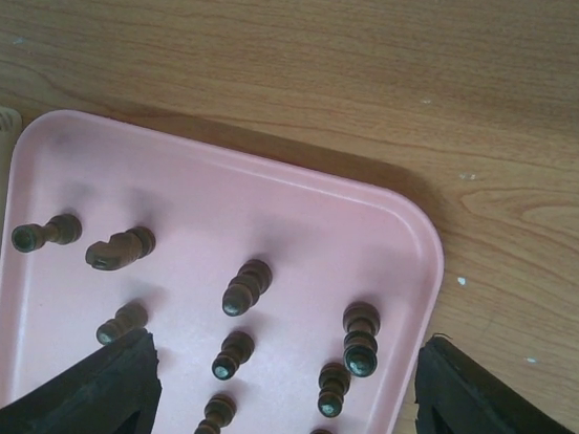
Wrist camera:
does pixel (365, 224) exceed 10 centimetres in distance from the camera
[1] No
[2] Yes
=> [2] Yes
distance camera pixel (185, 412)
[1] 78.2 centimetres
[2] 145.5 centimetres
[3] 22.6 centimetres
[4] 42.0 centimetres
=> [3] 22.6 centimetres
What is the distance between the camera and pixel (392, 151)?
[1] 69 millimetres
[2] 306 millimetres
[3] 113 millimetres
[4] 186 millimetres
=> [4] 186 millimetres
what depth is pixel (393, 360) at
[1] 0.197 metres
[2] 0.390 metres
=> [1] 0.197 metres
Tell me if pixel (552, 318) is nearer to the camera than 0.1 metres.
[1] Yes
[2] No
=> [2] No
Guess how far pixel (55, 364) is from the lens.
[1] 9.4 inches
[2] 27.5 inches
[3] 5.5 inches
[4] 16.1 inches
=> [1] 9.4 inches
